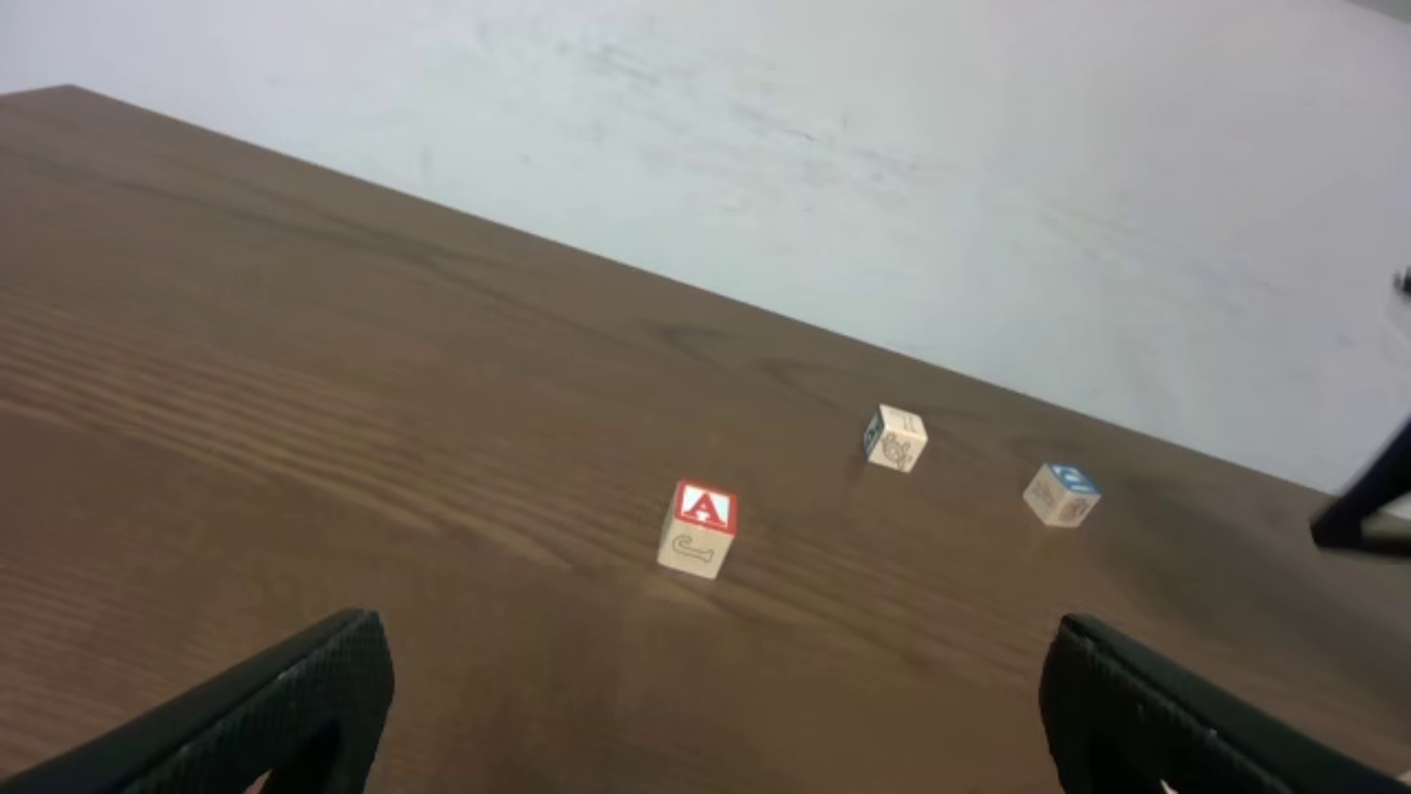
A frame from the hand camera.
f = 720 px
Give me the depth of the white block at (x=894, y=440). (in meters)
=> That's 0.458 meters.
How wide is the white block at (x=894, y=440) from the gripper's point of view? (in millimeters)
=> I'd estimate 38 millimeters.
